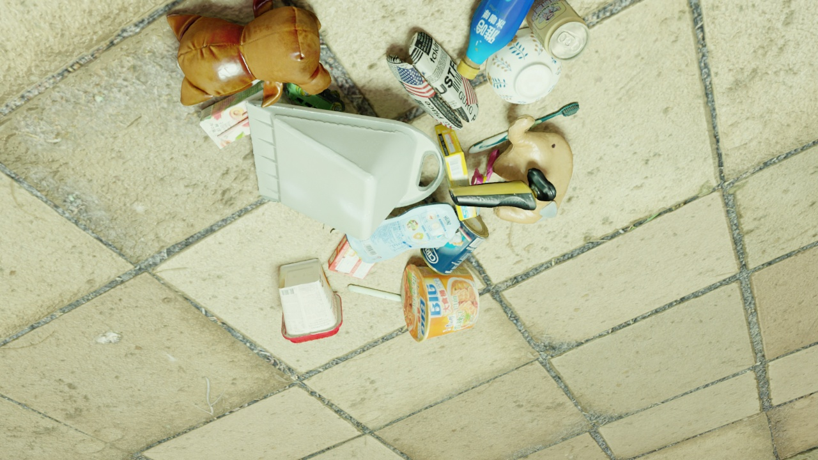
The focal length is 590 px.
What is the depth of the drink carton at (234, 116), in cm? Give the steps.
Edge pixels: (199, 124), (263, 92)
True span ≈ 10.3 cm
Span in the image = √((263 - 199)² + (124 - 92)²) = 72 px
Depth = focal length · true span / span in the image = 590 · 10.3 / 72 = 84.4 cm
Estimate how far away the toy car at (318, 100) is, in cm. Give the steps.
Edge pixels: (285, 93), (343, 101)
True span ≈ 8.4 cm
Span in the image = √((343 - 285)² + (101 - 93)²) = 59 px
Depth = focal length · true span / span in the image = 590 · 8.4 / 59 = 84.0 cm
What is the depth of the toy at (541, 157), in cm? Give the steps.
Edge pixels: (529, 115), (529, 224)
True span ≈ 18.0 cm
Span in the image = 224 - 115 = 109 px
Depth = focal length · true span / span in the image = 590 · 18.0 / 109 = 97.4 cm
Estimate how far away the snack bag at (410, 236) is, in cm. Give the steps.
Edge pixels: (350, 246), (459, 220)
True span ≈ 19.1 cm
Span in the image = √((459 - 350)² + (246 - 220)²) = 112 px
Depth = focal length · true span / span in the image = 590 · 19.1 / 112 = 100.6 cm
